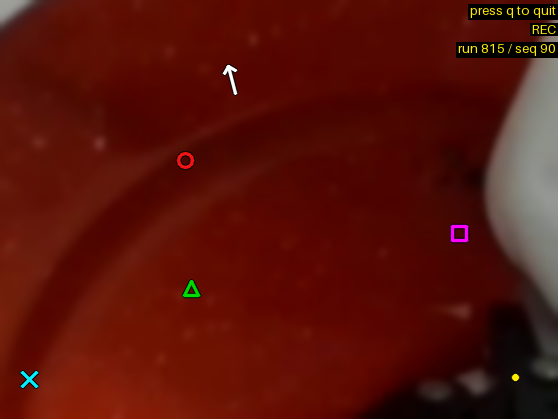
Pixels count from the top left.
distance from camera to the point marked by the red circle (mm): 169
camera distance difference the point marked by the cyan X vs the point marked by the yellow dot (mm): 51
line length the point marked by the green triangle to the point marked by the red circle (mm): 28
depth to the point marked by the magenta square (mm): 182
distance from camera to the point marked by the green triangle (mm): 177
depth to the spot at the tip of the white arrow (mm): 162
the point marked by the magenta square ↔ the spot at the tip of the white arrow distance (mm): 64
